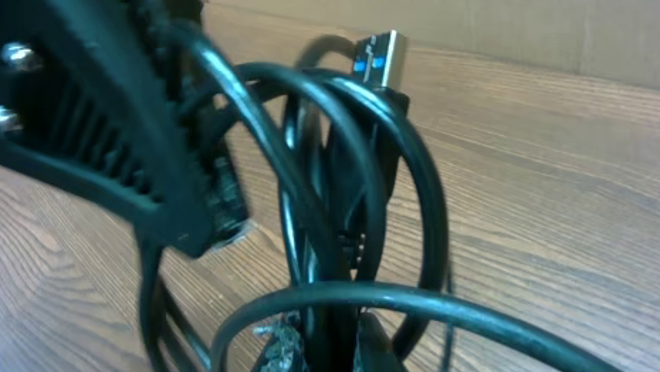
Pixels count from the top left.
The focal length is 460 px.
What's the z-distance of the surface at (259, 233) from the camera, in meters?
Roughly 0.514 meters.
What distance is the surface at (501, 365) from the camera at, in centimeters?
Approximately 35.3 centimeters.
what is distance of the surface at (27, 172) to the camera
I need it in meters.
0.127 meters, roughly.
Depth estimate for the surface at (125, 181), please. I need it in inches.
Maybe 4.7 inches.
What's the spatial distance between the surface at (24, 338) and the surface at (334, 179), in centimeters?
~54.4 centimeters
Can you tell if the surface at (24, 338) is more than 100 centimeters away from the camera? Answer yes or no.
No.
